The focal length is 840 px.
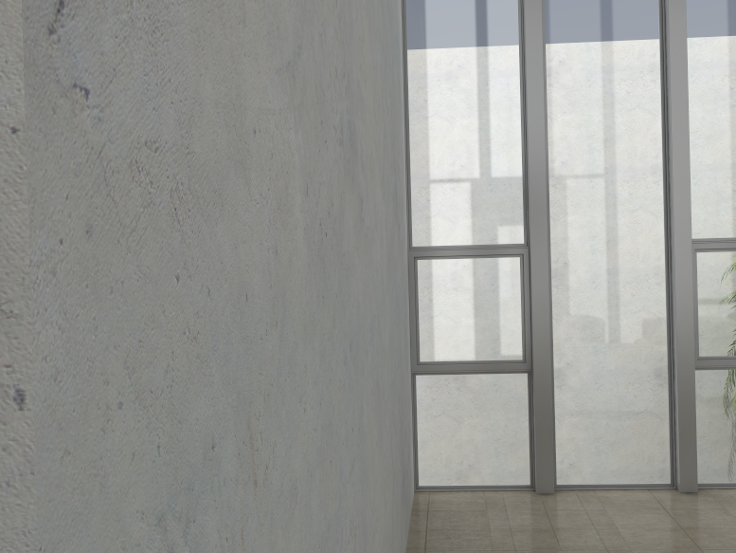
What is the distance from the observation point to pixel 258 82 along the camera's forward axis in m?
1.19

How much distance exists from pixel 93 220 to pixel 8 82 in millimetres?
128

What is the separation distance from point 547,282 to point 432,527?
1.71 meters

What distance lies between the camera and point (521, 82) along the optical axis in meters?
5.50

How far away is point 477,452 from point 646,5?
3.15 m

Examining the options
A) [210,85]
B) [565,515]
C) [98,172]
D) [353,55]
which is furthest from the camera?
[565,515]

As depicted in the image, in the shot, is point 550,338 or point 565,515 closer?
point 565,515

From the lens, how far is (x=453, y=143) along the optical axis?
219 inches

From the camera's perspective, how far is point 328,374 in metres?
1.80

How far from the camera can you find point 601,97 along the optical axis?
17.9ft

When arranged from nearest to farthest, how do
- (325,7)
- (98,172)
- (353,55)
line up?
(98,172)
(325,7)
(353,55)

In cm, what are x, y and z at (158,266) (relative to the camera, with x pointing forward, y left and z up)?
(77, 19, 1)

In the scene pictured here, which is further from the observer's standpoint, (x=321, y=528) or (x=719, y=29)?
(x=719, y=29)

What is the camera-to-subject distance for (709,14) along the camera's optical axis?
17.7 feet

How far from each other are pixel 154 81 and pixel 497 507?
15.7 feet

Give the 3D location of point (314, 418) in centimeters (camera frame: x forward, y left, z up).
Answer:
(160, 10, -27)

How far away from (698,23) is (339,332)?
4427 millimetres

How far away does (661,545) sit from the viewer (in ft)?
14.4

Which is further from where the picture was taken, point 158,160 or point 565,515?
point 565,515

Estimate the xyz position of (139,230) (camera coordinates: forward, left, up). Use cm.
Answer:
(72, 19, 4)

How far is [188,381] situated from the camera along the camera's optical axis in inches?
33.2

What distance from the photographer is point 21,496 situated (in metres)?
0.54

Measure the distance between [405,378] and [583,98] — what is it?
2210 mm
